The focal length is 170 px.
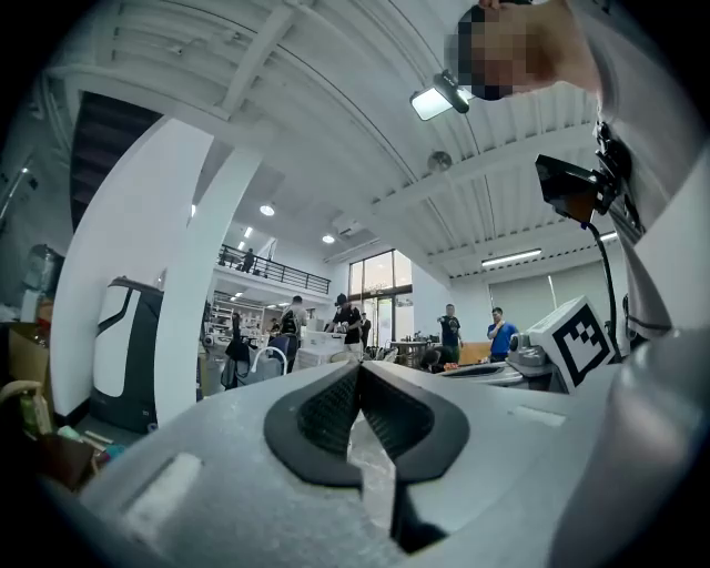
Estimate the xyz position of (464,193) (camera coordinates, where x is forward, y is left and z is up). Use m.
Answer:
(1.751, -1.321, 1.089)

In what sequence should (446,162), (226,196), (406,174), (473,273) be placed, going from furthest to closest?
(473,273), (406,174), (446,162), (226,196)

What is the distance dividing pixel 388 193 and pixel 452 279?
3977 millimetres

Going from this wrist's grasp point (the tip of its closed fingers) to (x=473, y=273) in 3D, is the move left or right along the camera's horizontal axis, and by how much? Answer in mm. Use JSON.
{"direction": "right", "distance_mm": 3317}

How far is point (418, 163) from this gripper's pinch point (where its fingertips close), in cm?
196.7

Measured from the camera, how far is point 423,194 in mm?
1687

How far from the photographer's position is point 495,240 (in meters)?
2.567

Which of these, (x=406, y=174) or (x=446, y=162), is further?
(x=406, y=174)

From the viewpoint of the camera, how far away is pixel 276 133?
112.8cm

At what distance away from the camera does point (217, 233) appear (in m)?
0.772

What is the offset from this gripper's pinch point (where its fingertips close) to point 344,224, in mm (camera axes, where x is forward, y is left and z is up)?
(6180, 533, 2231)

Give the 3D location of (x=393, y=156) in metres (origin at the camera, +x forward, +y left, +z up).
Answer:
(1.437, -0.351, 1.239)

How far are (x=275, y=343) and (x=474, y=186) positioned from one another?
3.484 meters

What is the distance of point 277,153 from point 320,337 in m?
2.253

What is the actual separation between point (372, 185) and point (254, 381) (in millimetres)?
2401

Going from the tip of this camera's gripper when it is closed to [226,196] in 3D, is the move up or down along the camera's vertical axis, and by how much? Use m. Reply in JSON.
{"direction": "up", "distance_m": 0.575}

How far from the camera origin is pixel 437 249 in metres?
3.161

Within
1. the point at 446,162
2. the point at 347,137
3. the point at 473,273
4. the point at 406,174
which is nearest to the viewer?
the point at 446,162

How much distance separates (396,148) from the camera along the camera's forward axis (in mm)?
1344

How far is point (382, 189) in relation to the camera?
1.867 meters

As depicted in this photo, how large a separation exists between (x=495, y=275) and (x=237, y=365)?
18.518 feet

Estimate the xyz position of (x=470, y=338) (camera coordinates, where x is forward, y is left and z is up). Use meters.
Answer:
(4.052, -3.156, -1.629)

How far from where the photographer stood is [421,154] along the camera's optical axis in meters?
1.375

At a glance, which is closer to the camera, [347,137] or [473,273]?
[347,137]

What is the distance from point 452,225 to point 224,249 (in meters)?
7.203

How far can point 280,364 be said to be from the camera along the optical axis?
1.589 meters

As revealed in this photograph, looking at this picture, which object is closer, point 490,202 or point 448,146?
point 448,146
